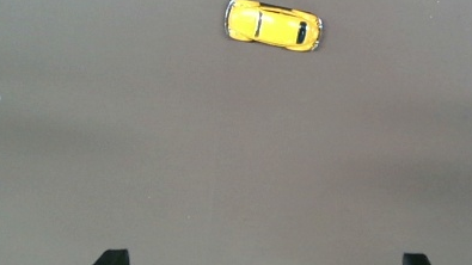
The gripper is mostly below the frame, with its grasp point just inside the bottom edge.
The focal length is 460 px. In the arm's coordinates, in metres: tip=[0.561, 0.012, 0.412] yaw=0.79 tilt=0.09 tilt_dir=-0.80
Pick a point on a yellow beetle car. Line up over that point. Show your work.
Yellow beetle car: at (293, 30)
Where the gripper would land: (288, 76)
Gap right in the image ≈ 0.006 m
Gap up in the image ≈ 0.058 m
Image right, in the arm's axes = (cos(yaw), sin(yaw)) = (cos(0.79), sin(0.79)) = (0.704, 0.710)
Image up, in the arm's axes = (-sin(yaw), cos(yaw)) = (-0.710, 0.704)
Move = gap right × image right + gap up × image up = 0.006 × (0.704, 0.710) + 0.058 × (-0.710, 0.704) = (-0.037, 0.045) m
Goal = tip + move = (0.561, 0.012) + (-0.037, 0.045) = (0.524, 0.057) m
Length of the move = √((-0.037)² + 0.045²) = 0.058 m
Already lined up (within 0.02 m)? 0.058 ≥ 0.02, so no
